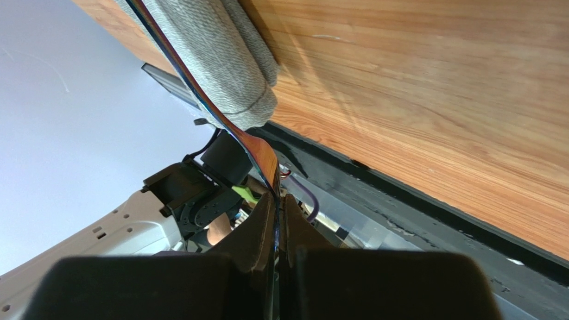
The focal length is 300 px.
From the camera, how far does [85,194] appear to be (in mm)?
595

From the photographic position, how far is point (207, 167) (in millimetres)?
375

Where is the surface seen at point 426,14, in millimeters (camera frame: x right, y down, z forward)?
(34, -35, 72)

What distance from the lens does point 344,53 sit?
4.24 inches

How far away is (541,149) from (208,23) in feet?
0.378

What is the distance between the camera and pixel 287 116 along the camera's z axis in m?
0.228

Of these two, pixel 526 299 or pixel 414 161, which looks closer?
pixel 414 161

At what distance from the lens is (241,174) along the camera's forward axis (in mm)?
383

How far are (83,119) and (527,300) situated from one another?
659mm

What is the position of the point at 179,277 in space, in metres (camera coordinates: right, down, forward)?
(-0.011, 0.013, 0.032)

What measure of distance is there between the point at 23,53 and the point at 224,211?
0.404 metres

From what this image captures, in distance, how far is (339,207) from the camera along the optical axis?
425mm

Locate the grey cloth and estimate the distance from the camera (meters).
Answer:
(214,50), 0.115 meters

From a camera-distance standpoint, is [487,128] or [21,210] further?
[21,210]

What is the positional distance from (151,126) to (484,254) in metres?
0.616

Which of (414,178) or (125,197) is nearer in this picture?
(414,178)

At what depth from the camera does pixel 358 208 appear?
0.339 metres

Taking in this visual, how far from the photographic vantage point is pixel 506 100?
0.259 feet
